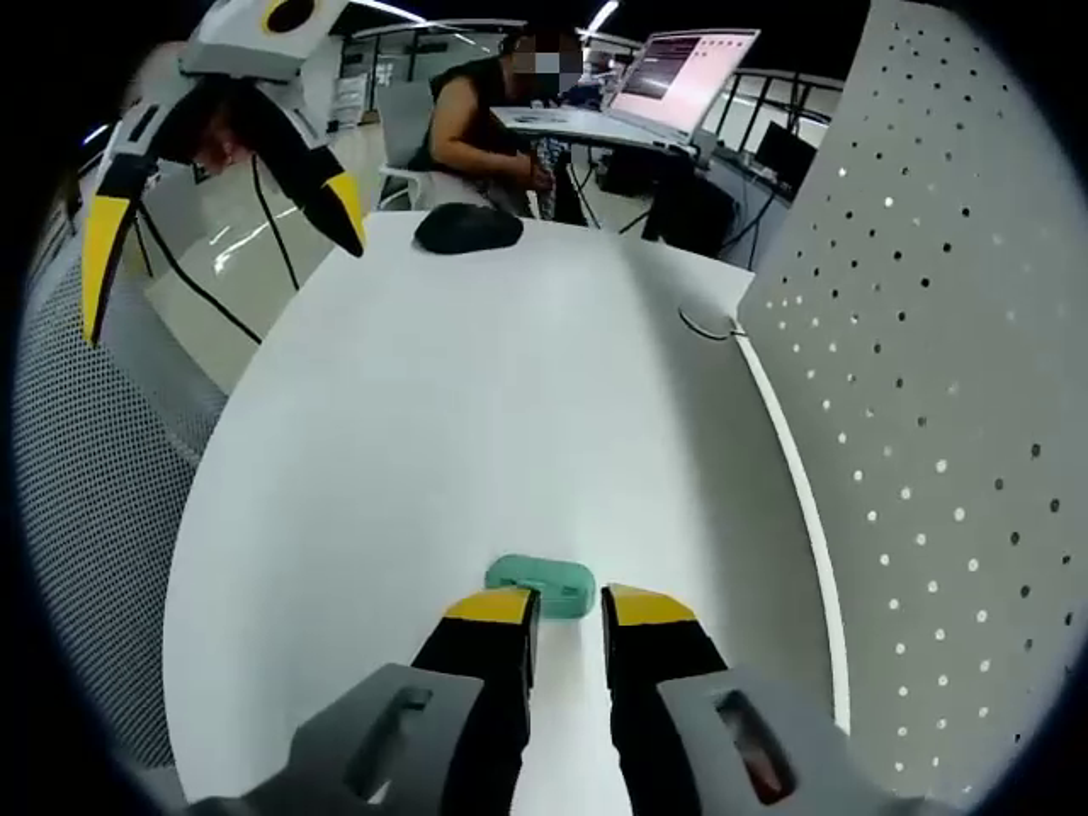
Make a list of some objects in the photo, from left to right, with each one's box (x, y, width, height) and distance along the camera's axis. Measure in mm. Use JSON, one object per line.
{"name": "white desk", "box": [163, 212, 667, 604], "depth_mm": 179}
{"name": "black computer mouse", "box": [415, 202, 109, 53], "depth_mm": 279}
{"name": "green plastic case", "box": [484, 554, 111, 66], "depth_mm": 136}
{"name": "white desk", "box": [493, 107, 192, 46], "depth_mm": 363}
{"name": "black monitor", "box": [755, 122, 61, 72], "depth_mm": 1599}

